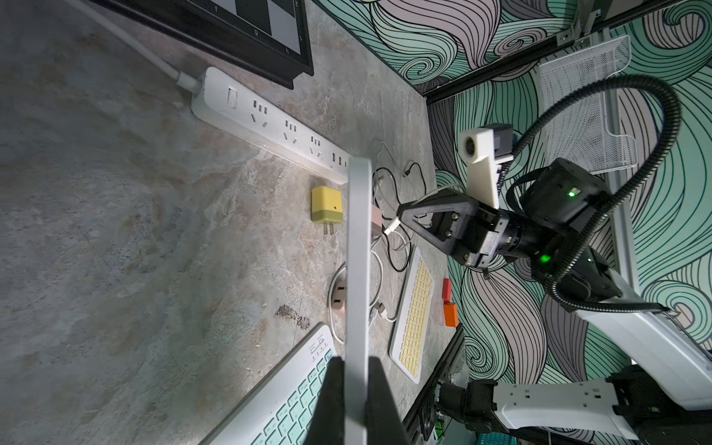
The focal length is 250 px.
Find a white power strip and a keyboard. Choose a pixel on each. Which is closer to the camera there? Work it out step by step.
White power strip: at (226, 104), depth ≈ 24.1 cm
Keyboard: at (414, 311), depth ≈ 55.6 cm
Comparison: 24.1 < 55.6
Closer to the camera: white power strip
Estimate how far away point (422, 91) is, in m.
0.821
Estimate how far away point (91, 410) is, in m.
0.169
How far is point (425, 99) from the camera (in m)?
0.835
